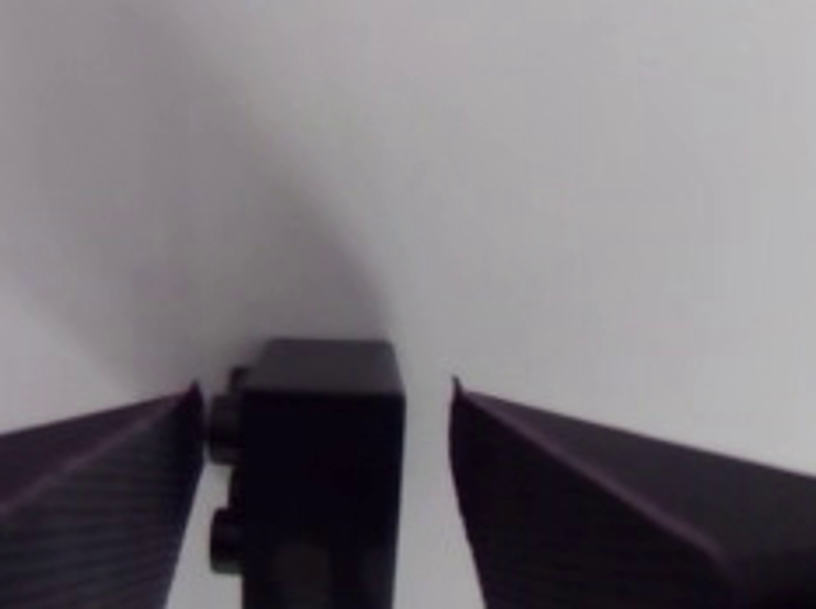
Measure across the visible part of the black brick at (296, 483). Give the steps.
True size ≈ 2.1 cm
Endpoints: (229, 483), (400, 483)
Apparent size = 400 - 229 = 171 px
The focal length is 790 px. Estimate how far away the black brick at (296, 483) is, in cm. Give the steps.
Distance = focal length · true size / apparent size = 790 · 2.1 / 171 = 9.7 cm
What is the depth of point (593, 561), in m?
0.060
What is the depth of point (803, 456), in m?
0.119
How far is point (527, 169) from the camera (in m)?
0.120
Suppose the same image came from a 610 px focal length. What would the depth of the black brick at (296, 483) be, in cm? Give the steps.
Distance = focal length · true size / apparent size = 610 · 2.1 / 171 = 7.5 cm
